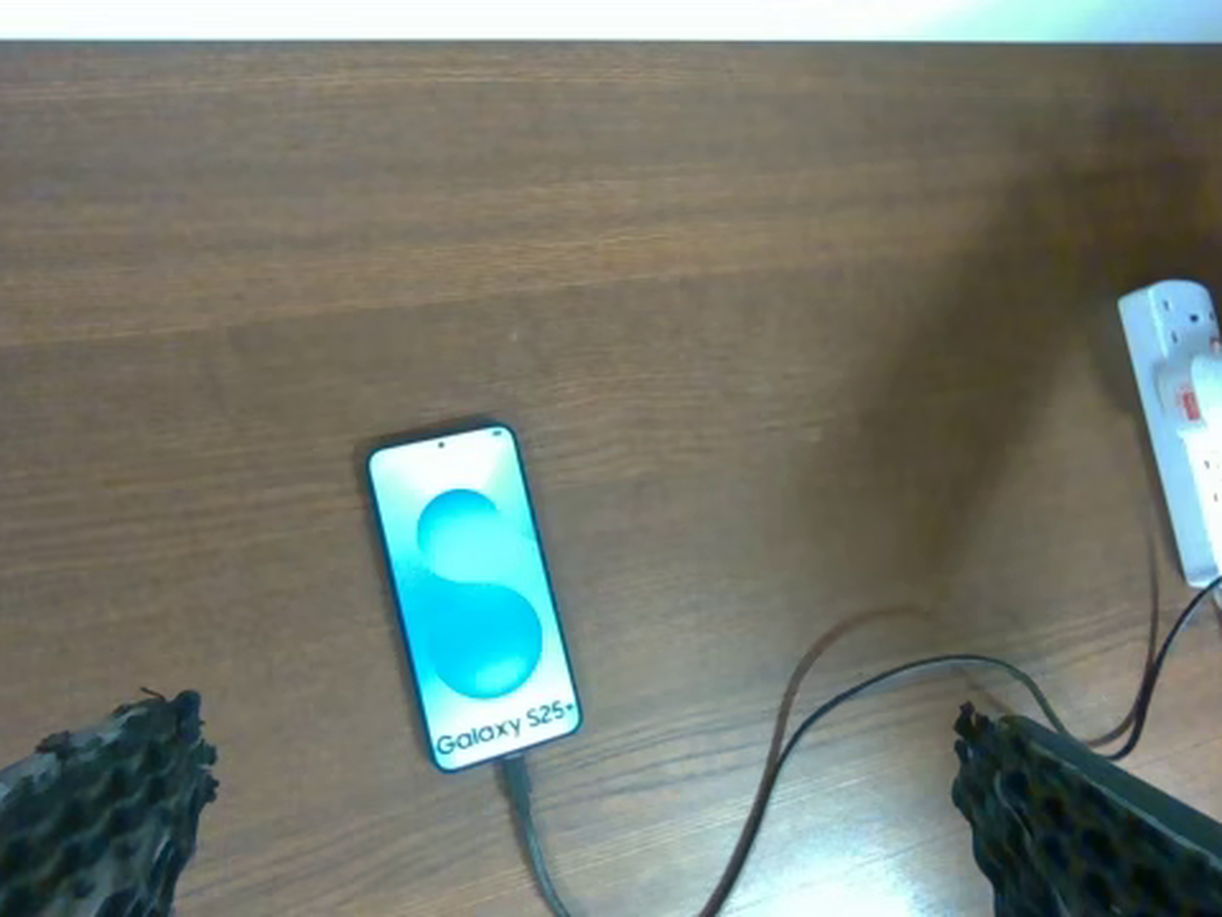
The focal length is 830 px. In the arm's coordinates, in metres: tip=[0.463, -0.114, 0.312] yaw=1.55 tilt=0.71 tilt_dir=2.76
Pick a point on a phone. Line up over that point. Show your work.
Phone: pixel (487, 653)
Spot straight below the gripper: (403, 656)
Gap right in the picture ≈ 0.039 m
Gap up in the picture ≈ 0.002 m
Picture right, in the arm's axes = (cos(yaw), sin(yaw)) = (cos(1.55), sin(1.55)) = (0.021, 1.000)
Picture up, in the arm's axes = (-sin(yaw), cos(yaw)) = (-1.000, 0.021)
Move = gap right × picture right + gap up × picture up = 0.039 × (0.021, 1.000) + 0.002 × (-1.000, 0.021) = (-0.001, 0.039) m
New position = tip + move = (0.463, -0.114) + (-0.001, 0.039) = (0.462, -0.075) m
Distance to move = √((-0.001)² + 0.039²) = 0.039 m
Lined up to begin with (within 0.02 m)? 0.039 ≥ 0.02, so no
